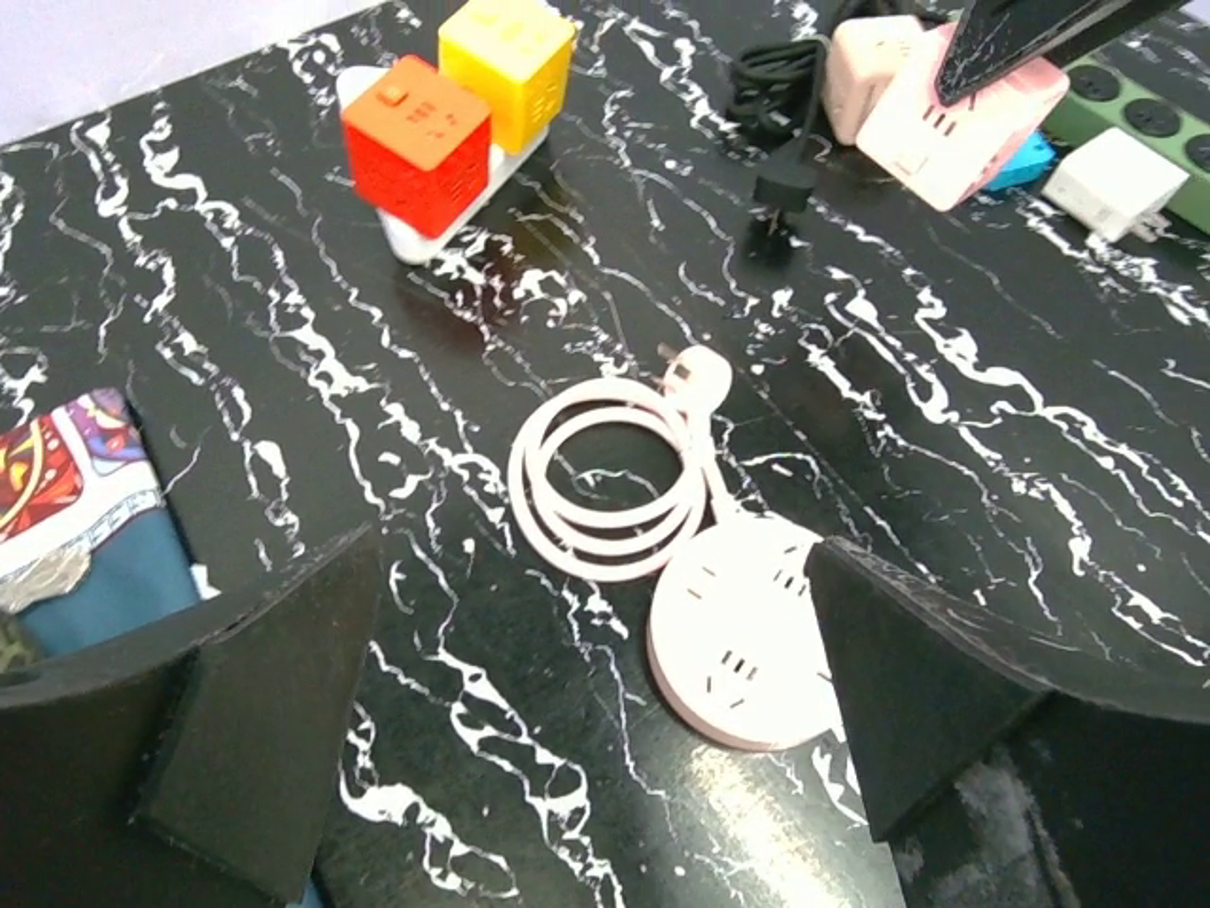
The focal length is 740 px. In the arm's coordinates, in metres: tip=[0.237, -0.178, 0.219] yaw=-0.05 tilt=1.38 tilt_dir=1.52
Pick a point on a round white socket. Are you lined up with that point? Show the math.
Round white socket: pixel (742, 672)
Where the gripper would land if it went straight down: (602, 733)
Error right in the picture ≈ 0.059 m
Error up in the picture ≈ 0.020 m
Picture right, in the arm's axes = (cos(yaw), sin(yaw)) = (cos(-0.05), sin(-0.05)) = (0.999, -0.050)
Picture up, in the arm's axes = (-sin(yaw), cos(yaw)) = (0.050, 0.999)
Move = error right × picture right + error up × picture up = 0.059 × (0.999, -0.050) + 0.020 × (0.050, 0.999) = (0.060, 0.017) m
Target = tip + move = (0.237, -0.178) + (0.060, 0.017) = (0.297, -0.161) m
Length of the move = √(0.060² + 0.017²) = 0.062 m
Lined up (within 0.02 m)? 0.062 ≥ 0.02, so no
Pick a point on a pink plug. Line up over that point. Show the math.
Pink plug: pixel (942, 150)
Where the gripper would land if it went straight down: (602, 733)
Error right in the picture ≈ 0.156 m
Error up in the picture ≈ 0.238 m
Picture right, in the arm's axes = (cos(yaw), sin(yaw)) = (cos(-0.05), sin(-0.05)) = (0.999, -0.050)
Picture up, in the arm's axes = (-sin(yaw), cos(yaw)) = (0.050, 0.999)
Move = error right × picture right + error up × picture up = 0.156 × (0.999, -0.050) + 0.238 × (0.050, 0.999) = (0.168, 0.230) m
Target = tip + move = (0.237, -0.178) + (0.168, 0.230) = (0.405, 0.052) m
Length of the move = √(0.168² + 0.230²) = 0.285 m
Lined up before the move (within 0.02 m)? 0.285 ≥ 0.02, so no
